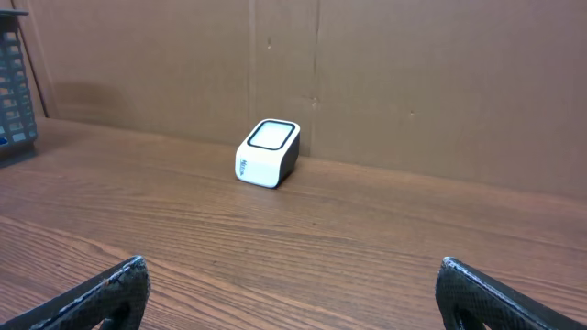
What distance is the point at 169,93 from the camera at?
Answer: I'd estimate 74.1 cm.
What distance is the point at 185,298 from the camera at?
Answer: I'd estimate 31.2 cm.
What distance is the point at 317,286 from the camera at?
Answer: I'd estimate 33.2 cm.
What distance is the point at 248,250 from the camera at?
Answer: I'd estimate 38.3 cm.
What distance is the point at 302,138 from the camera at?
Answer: I'd estimate 66.4 cm.
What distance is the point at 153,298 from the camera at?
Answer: I'd estimate 31.1 cm.
